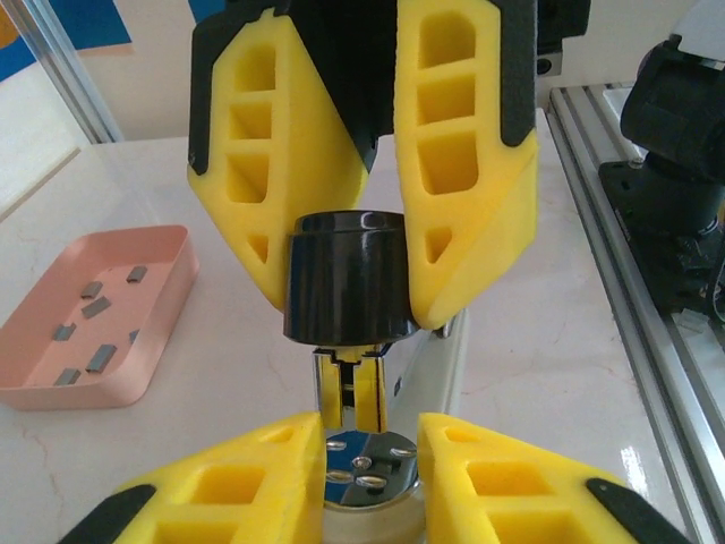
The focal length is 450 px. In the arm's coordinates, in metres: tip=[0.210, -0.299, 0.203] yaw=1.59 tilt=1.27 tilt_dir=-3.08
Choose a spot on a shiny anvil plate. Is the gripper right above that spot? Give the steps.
Shiny anvil plate: pixel (363, 470)
Spot straight below the gripper: (370, 437)
Gap right in the image ~ -0.002 m
Gap up in the image ~ -0.005 m
Image right, in the arm's axes = (cos(yaw), sin(yaw)) = (cos(1.59), sin(1.59)) = (-0.019, 1.000)
Image up, in the arm's axes = (-sin(yaw), cos(yaw)) = (-1.000, -0.019)
Move = gap right * image right + gap up * image up = -0.002 * (-0.019, 1.000) + (-0.005) * (-1.000, -0.019) = (0.005, -0.002) m
Goal = tip + move = (0.210, -0.299) + (0.005, -0.002) = (0.215, -0.301) m
Distance to move = sqrt(0.005**2 + (-0.002)**2) = 0.005 m
Lined up (within 0.02 m)? 0.005 < 0.02, so yes
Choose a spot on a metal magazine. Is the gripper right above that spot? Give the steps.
Metal magazine: pixel (354, 390)
Spot straight below the gripper: (370, 437)
Gap right in the image ~ -0.001 m
Gap up in the image ~ 0.004 m
Image right, in the arm's axes = (cos(yaw), sin(yaw)) = (cos(1.59), sin(1.59)) = (-0.019, 1.000)
Image up, in the arm's axes = (-sin(yaw), cos(yaw)) = (-1.000, -0.019)
Move = gap right * image right + gap up * image up = -0.001 * (-0.019, 1.000) + 0.004 * (-1.000, -0.019) = (-0.004, -0.001) m
Goal = tip + move = (0.210, -0.299) + (-0.004, -0.001) = (0.206, -0.300) m
Distance to move = sqrt((-0.004)**2 + (-0.001)**2) = 0.004 m
Lined up (within 0.02 m)? 0.004 < 0.02, so yes
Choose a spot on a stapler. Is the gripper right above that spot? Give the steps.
Stapler: pixel (346, 277)
Spot straight below the gripper: (370, 437)
Gap right in the image ~ 0.001 m
Gap up in the image ~ 0.014 m
Image right, in the arm's axes = (cos(yaw), sin(yaw)) = (cos(1.59), sin(1.59)) = (-0.019, 1.000)
Image up, in the arm's axes = (-sin(yaw), cos(yaw)) = (-1.000, -0.019)
Move = gap right * image right + gap up * image up = 0.001 * (-0.019, 1.000) + 0.014 * (-1.000, -0.019) = (-0.014, 0.001) m
Goal = tip + move = (0.210, -0.299) + (-0.014, 0.001) = (0.196, -0.298) m
Distance to move = sqrt((-0.014)**2 + 0.001**2) = 0.014 m
Lined up (within 0.02 m)? 0.014 < 0.02, so yes
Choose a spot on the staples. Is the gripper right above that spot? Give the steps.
Staples: pixel (96, 306)
Spot straight below the gripper: (370, 437)
Gap right in the image ~ -0.291 m
Gap up in the image ~ 0.246 m
Image right, in the arm's axes = (cos(yaw), sin(yaw)) = (cos(1.59), sin(1.59)) = (-0.019, 1.000)
Image up, in the arm's axes = (-sin(yaw), cos(yaw)) = (-1.000, -0.019)
Move = gap right * image right + gap up * image up = -0.291 * (-0.019, 1.000) + 0.246 * (-1.000, -0.019) = (-0.240, -0.296) m
Goal = tip + move = (0.210, -0.299) + (-0.240, -0.296) = (-0.030, -0.595) m
Distance to move = sqrt((-0.240)**2 + (-0.296)**2) = 0.381 m
Lined up (within 0.02 m)? 0.381 >= 0.02, so no
